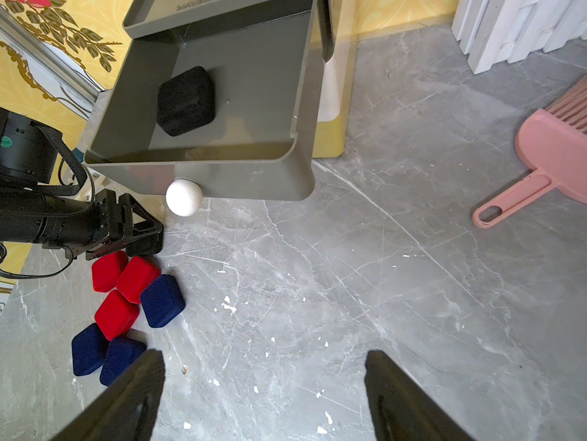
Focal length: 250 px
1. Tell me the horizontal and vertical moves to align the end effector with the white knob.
6.0 centimetres left / 1.8 centimetres up.
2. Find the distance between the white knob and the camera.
About 19.5 centimetres.
